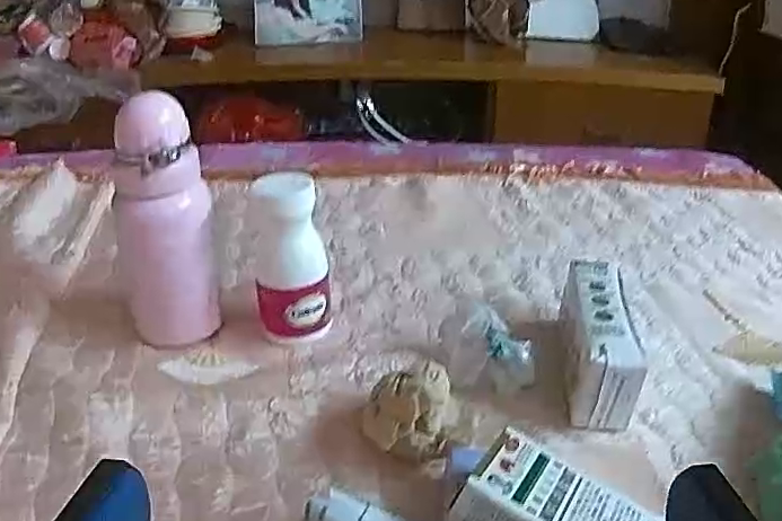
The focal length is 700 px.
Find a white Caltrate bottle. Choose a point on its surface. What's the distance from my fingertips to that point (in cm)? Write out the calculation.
Where the fingertips would meet: at (406, 474), depth: about 13.1 cm
White Caltrate bottle: at (295, 301), depth: about 44.7 cm
Ahead = object depth - fingertip depth = 44.7 - 13.1 = 31.6 cm
Right of the fingertips: about -7.3 cm
Down from the fingertips: about -2.9 cm
Distance = sqrt(ahead^2 + right^2 + down^2) = sqrt(31.6^2 + (-7.3)^2 + (-2.9)^2) = 32.6 cm
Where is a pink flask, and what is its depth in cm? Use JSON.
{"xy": [164, 200], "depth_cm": 41.2}
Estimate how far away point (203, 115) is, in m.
1.496
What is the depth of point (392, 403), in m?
0.369
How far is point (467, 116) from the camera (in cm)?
158.4
